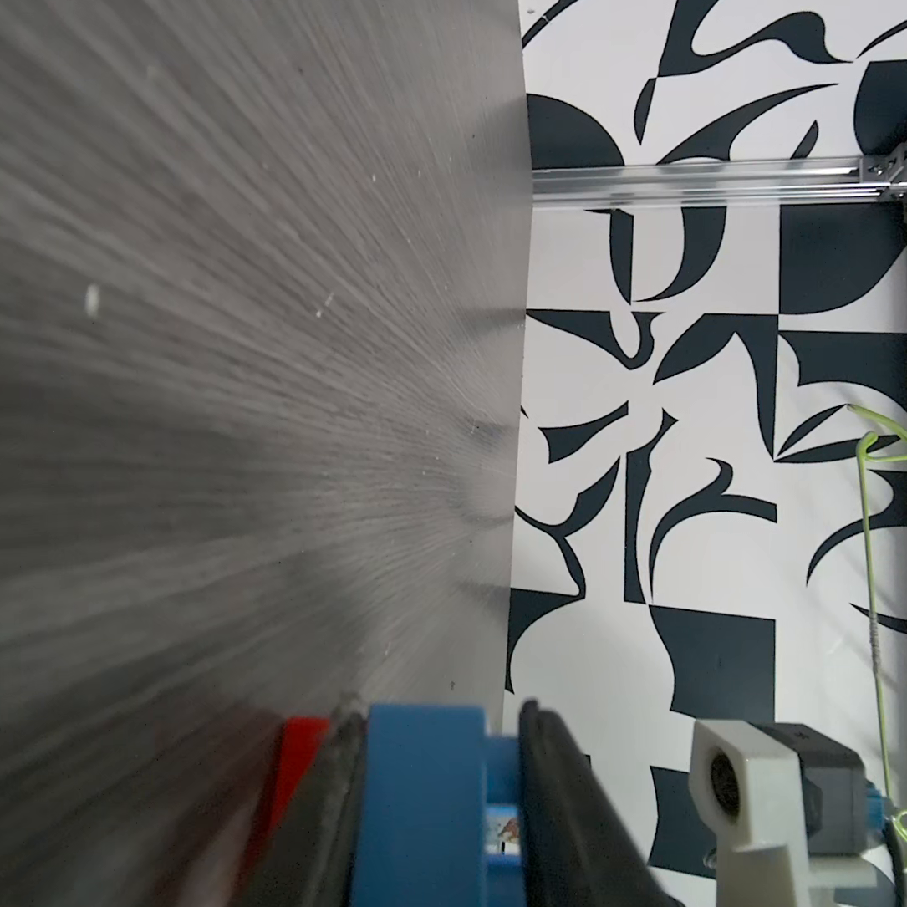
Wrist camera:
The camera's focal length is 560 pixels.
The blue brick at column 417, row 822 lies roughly 1.7 centimetres from the fingertips.
